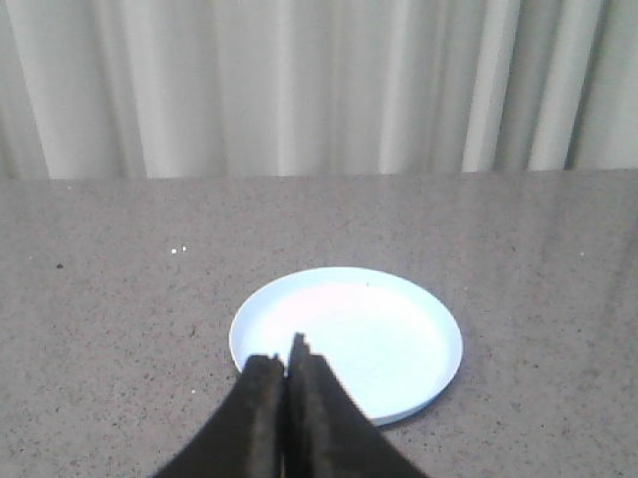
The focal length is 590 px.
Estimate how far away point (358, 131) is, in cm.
74.6
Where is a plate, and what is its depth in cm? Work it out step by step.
Position in the image: (385, 334)
Endpoints: (250, 296), (452, 376)
Size in the image = √((452 - 250)² + (376 - 296)²) = 217 px
Actual size ≈ 18.1 cm
Distance = focal length · actual size / size in the image = 590 · 18.1 / 217 = 49.2 cm
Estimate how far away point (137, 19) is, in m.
0.66
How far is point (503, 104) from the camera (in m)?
0.72
